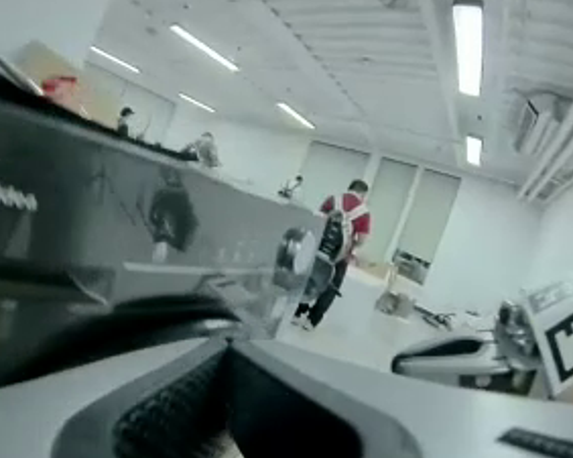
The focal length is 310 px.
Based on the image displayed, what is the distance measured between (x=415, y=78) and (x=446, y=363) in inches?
142.25

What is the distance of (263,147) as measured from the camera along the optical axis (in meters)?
5.512

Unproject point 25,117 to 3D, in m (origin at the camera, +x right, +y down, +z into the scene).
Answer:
(-0.157, -0.066, 0.136)

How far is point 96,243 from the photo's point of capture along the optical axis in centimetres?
20.2

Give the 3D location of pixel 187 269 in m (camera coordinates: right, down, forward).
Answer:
(-0.096, 0.042, 0.292)

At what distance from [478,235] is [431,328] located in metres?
1.688

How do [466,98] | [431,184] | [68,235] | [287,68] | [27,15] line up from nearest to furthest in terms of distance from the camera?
[68,235]
[27,15]
[466,98]
[287,68]
[431,184]

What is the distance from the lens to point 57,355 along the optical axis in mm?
207

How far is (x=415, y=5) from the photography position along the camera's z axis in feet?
6.607

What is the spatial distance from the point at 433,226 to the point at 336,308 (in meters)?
2.456

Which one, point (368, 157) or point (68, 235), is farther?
point (368, 157)

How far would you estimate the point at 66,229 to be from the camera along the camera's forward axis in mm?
180

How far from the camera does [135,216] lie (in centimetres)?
22.2

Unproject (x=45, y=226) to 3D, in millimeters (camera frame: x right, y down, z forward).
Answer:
(-160, 3, 167)

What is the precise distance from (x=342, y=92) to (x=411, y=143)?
157.6 cm

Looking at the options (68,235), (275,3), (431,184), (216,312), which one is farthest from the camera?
(431,184)

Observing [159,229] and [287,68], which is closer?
[159,229]

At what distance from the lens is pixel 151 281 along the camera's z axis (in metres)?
0.259

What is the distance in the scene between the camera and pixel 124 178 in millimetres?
204

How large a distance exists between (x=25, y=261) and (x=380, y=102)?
457.8cm

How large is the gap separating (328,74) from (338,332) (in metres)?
3.185

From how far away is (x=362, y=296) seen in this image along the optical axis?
13.437 feet
